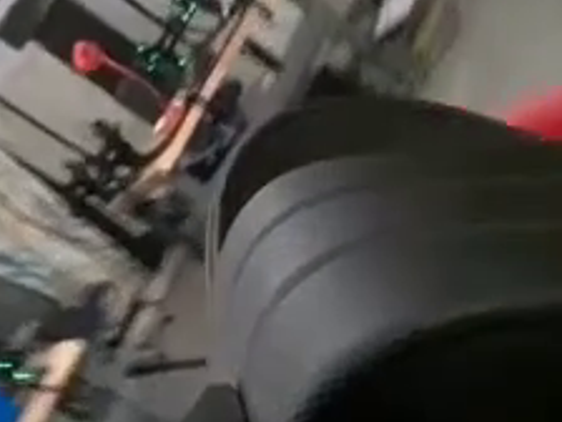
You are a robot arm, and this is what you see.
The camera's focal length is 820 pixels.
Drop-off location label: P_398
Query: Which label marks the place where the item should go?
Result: P_398
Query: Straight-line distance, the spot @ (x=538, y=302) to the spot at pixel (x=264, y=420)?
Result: Roughly 0.03 m in a straight line.
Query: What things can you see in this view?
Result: A large black curved part, a red rounded object, wooden-looking bars, dark equipment, green lights and a grey floor.
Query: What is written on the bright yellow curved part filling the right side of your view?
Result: That curved part is black, with no visible writing.
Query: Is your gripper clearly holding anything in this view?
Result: No, no held object is clearly visible.
